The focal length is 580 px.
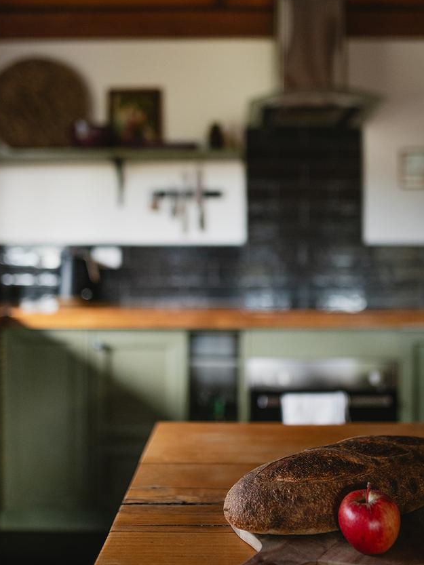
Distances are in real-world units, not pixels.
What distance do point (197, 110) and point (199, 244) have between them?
78cm

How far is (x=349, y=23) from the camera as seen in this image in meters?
3.42

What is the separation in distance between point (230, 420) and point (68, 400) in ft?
2.49

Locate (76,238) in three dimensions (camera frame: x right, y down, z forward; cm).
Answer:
(-80, -26, 345)

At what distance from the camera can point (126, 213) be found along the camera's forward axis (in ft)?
11.3

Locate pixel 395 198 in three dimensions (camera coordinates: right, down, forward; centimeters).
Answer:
(107, -49, 341)

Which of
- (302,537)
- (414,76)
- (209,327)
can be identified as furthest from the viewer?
(414,76)

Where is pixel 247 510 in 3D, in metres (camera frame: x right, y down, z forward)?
(0.04, 0.28, 0.71)

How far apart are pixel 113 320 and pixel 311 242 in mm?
1325

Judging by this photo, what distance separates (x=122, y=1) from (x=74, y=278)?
1626 mm

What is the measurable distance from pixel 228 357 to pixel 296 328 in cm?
34

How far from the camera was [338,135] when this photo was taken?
3391 mm

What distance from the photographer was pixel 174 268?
3.44m

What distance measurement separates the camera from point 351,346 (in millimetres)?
2667

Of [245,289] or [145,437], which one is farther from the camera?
[245,289]

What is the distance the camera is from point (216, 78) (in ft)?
11.3

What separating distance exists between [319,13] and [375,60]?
513 millimetres

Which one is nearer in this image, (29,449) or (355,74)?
(29,449)

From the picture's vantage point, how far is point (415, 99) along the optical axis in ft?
11.2

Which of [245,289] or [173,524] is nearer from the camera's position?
[173,524]

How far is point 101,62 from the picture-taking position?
11.3 ft

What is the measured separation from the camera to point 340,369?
265 cm

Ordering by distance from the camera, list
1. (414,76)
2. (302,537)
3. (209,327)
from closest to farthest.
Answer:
(302,537)
(209,327)
(414,76)
